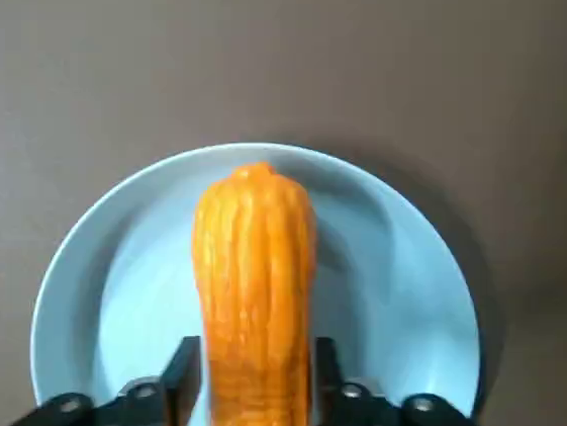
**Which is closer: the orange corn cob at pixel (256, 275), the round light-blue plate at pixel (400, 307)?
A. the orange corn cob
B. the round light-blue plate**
A

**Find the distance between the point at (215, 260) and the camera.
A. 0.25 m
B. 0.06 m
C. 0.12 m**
C

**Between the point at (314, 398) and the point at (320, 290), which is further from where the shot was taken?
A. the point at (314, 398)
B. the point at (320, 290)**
B

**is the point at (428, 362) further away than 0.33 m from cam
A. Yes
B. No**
B

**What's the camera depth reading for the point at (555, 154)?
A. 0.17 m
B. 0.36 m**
A

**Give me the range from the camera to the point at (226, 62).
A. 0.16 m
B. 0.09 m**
A

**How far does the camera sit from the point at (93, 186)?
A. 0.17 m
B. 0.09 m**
A

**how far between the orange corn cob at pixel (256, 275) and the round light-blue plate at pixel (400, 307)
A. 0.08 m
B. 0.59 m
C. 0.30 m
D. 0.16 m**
A

